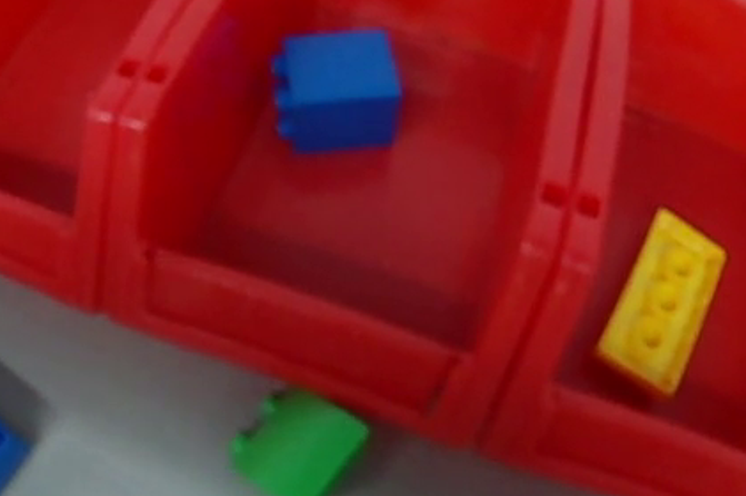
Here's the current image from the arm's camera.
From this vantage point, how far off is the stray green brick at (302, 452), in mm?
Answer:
Roughly 209 mm.
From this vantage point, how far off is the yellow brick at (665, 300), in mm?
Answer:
Roughly 232 mm.
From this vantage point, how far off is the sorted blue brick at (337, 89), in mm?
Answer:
Roughly 248 mm.
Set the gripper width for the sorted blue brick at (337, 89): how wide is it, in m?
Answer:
Roughly 0.045 m.
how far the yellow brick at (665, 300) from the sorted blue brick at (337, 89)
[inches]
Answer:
Roughly 5.4 in.
